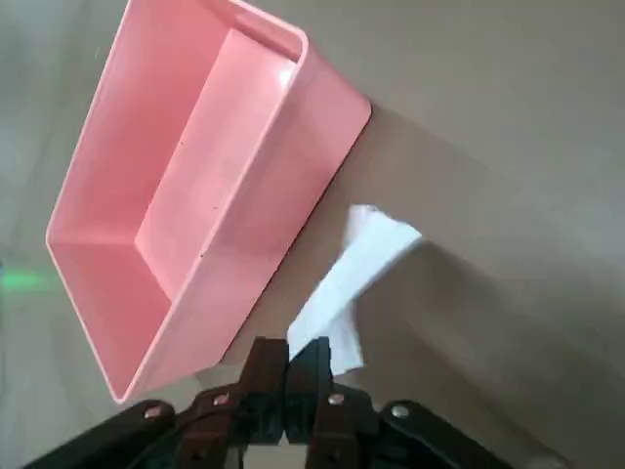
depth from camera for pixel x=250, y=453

Approx. 14.1 inches.

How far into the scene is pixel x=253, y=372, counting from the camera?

Approx. 4.7 inches.

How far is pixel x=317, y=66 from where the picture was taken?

Approx. 9.0 inches.

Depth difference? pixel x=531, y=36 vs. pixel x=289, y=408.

Approx. 5.1 inches.

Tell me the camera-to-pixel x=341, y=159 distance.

Approx. 12.3 inches.

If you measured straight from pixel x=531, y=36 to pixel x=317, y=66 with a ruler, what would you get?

Approx. 5.5 inches.

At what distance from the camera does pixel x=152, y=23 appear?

Approx. 14.4 inches.

